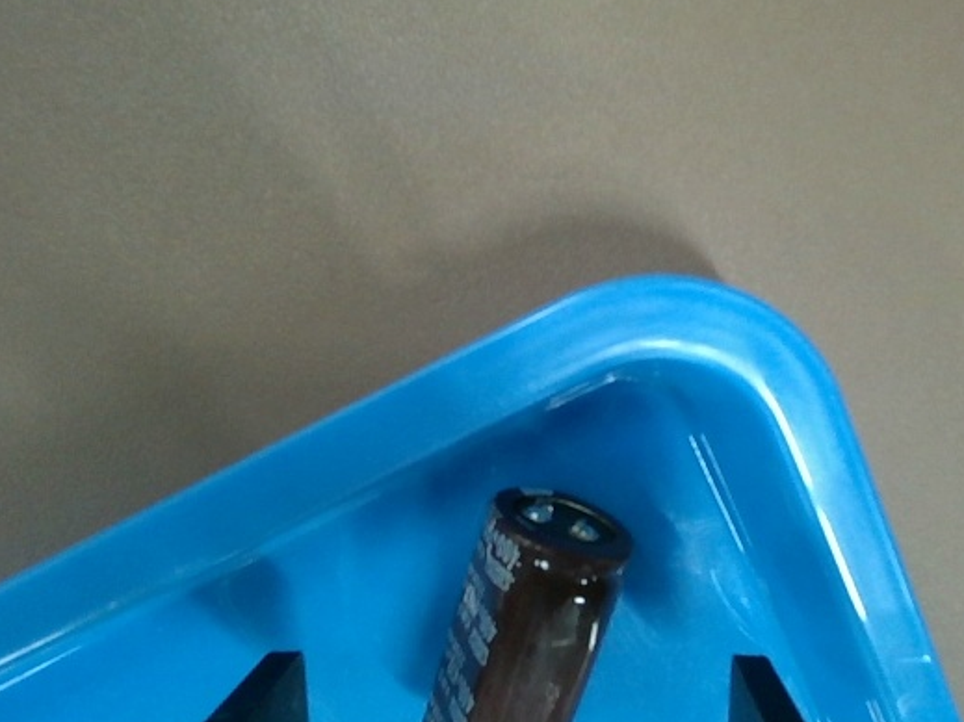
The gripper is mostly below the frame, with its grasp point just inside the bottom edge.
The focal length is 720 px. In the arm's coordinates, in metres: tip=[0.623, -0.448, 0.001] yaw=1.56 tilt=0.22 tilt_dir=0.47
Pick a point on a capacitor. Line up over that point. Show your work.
Capacitor: at (522, 669)
Where the gripper would land: (518, 695)
Gap right in the picture: about 0.001 m
Gap up in the picture: about 0.024 m
Picture right, in the arm's axes = (cos(yaw), sin(yaw)) = (cos(1.56), sin(1.56)) = (0.011, 1.000)
Picture up, in the arm's axes = (-sin(yaw), cos(yaw)) = (-1.000, 0.011)
Move = gap right * picture right + gap up * picture up = 0.001 * (0.011, 1.000) + 0.024 * (-1.000, 0.011) = (-0.024, 0.001) m
Goal = tip + move = (0.623, -0.448) + (-0.024, 0.001) = (0.599, -0.447) m
Length of the move = sqrt((-0.024)^2 + 0.001^2) = 0.024 m
Lined up already (within 0.02 m)? 0.024 >= 0.02, so no
